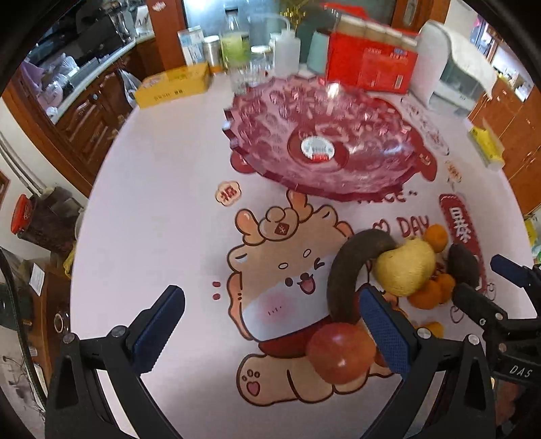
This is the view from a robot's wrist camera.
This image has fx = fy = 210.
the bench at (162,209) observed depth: 26.7 cm.
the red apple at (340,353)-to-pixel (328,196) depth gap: 5.0 cm.
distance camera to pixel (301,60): 46.1 cm.
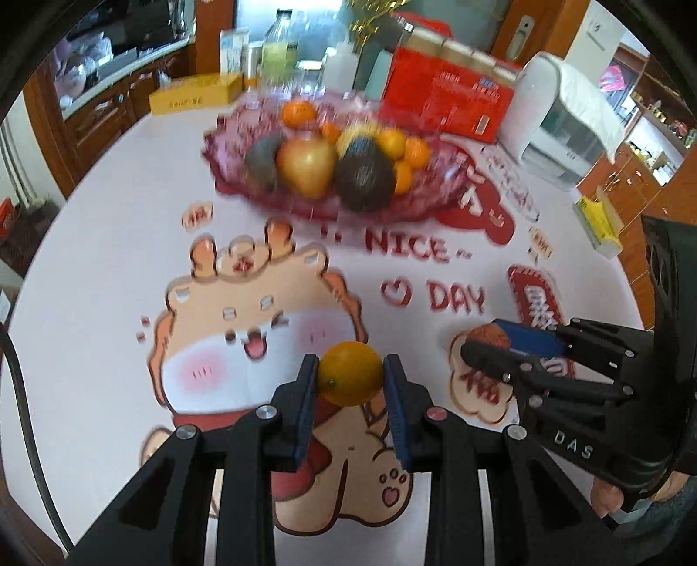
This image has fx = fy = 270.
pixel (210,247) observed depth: 22.5 cm.
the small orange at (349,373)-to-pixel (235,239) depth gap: 12.1 cm.
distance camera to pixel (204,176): 27.0 cm.
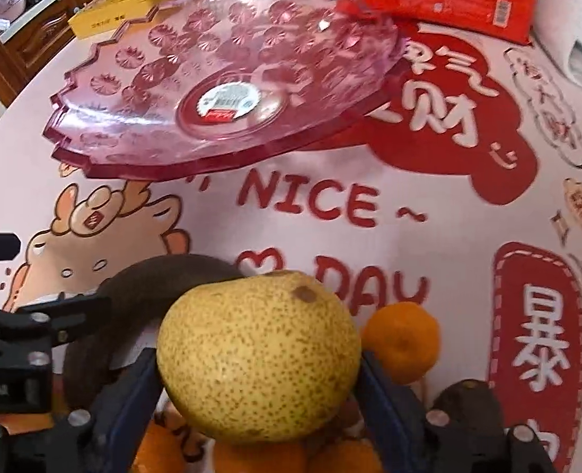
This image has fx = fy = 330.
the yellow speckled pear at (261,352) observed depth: 8.2 cm.
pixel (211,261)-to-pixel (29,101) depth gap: 16.2 cm.
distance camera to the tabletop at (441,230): 19.6 cm.
